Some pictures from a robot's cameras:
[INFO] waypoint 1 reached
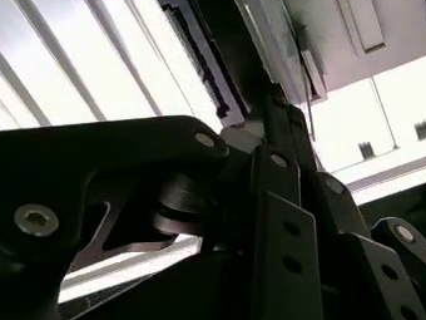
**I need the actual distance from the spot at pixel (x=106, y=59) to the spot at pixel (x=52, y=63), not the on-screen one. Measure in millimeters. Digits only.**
37

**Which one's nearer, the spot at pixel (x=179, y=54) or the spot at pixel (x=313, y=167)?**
spot at pixel (x=313, y=167)

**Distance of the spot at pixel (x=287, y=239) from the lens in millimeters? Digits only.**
89

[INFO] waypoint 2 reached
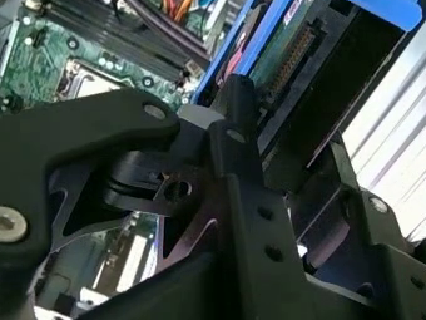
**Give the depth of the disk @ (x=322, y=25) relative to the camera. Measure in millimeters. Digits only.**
127

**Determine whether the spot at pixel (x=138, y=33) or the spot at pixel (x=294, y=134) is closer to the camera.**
spot at pixel (x=294, y=134)

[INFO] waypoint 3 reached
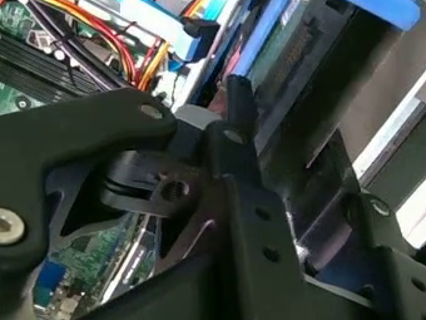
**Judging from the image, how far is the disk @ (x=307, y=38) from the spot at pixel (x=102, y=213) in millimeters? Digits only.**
69

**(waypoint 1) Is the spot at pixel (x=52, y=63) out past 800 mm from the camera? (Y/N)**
N

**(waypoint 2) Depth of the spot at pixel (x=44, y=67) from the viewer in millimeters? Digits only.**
472

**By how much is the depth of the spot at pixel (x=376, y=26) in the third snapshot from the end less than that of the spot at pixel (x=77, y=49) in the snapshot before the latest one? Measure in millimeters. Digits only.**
176

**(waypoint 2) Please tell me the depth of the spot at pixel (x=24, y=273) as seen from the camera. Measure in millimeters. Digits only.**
68

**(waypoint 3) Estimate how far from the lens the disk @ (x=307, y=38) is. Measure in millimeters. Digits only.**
130

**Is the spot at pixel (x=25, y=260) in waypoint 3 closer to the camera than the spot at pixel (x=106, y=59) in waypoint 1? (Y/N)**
Y

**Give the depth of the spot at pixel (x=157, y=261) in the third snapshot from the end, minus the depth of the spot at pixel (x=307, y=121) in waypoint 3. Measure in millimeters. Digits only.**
281

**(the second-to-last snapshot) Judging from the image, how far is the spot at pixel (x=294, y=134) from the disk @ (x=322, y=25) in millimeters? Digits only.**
30

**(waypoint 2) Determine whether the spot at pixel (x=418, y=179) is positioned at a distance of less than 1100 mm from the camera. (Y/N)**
Y

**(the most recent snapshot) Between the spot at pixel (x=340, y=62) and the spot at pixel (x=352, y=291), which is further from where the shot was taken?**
spot at pixel (x=340, y=62)

